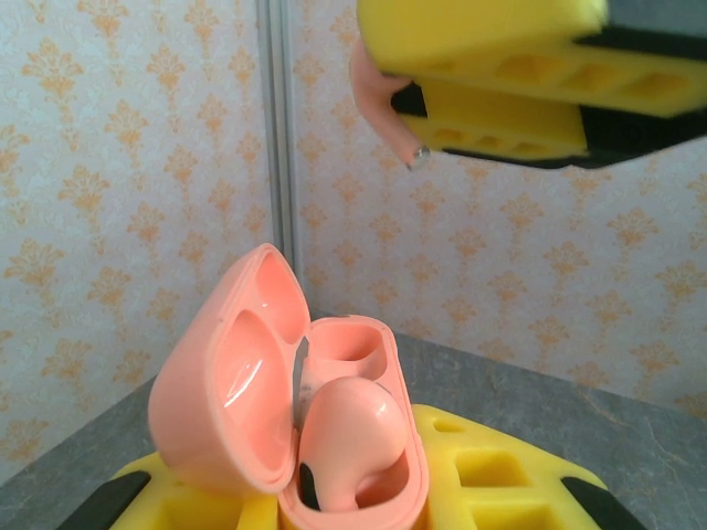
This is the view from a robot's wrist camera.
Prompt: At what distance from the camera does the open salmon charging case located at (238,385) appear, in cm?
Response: It's about 6.4 centimetres away.

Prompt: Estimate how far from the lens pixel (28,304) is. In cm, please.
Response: I'd estimate 45.7 centimetres.

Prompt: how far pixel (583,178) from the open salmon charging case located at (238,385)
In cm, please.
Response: I'd say 62.1 centimetres.

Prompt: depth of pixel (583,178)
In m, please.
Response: Roughly 0.573 metres from the viewpoint.

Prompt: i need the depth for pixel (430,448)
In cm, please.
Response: 6.9 centimetres.

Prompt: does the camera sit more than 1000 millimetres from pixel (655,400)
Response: no

